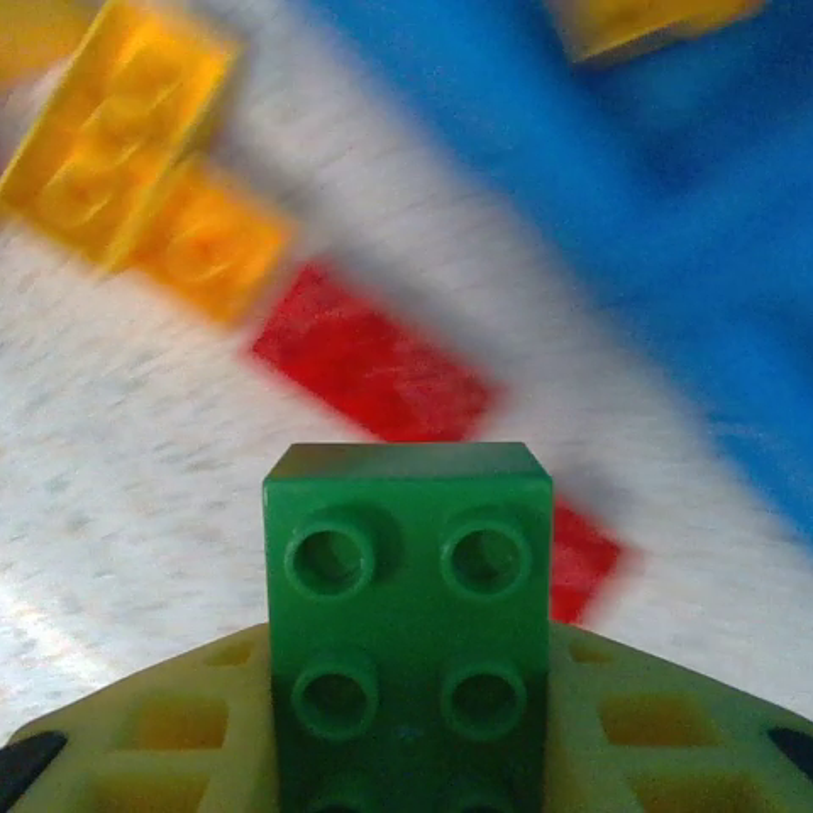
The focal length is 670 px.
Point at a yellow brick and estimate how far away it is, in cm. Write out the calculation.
Position in the image: (131, 109)
Edges: (53, 97), (171, 167)
Apparent span = √((171 − 53)² + (167 − 97)²) = 137 px
Real span ≈ 3.2 cm
Depth = focal length × real span ÷ apparent span = 670 × 3.2 ÷ 137 = 15.6 cm
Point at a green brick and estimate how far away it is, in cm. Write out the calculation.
Position in the image: (409, 551)
Edges: (271, 628), (547, 628)
Apparent span = 547 − 271 = 276 px
Real span ≈ 2.9 cm
Depth = focal length × real span ÷ apparent span = 670 × 2.9 ÷ 276 = 7.0 cm
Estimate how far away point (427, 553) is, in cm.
6.7
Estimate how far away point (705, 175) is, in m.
0.19
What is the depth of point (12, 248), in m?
0.18
